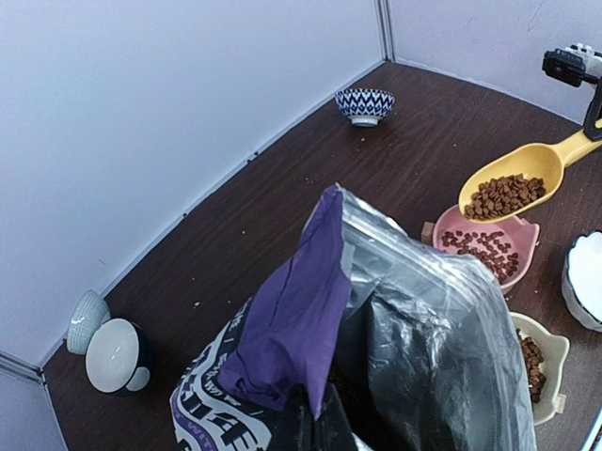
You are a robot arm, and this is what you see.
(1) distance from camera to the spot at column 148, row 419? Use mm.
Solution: The camera is 353 millimetres from the spot at column 148, row 419.
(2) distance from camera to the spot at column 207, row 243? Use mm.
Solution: The camera is 516 millimetres from the spot at column 207, row 243.
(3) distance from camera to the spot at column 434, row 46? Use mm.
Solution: The camera is 679 millimetres from the spot at column 434, row 46.
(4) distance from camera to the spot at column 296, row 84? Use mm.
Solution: The camera is 643 millimetres from the spot at column 296, row 84.
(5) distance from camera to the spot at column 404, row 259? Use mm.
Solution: The camera is 153 millimetres from the spot at column 404, row 259.
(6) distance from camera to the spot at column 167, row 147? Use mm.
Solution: The camera is 511 millimetres from the spot at column 167, row 147.
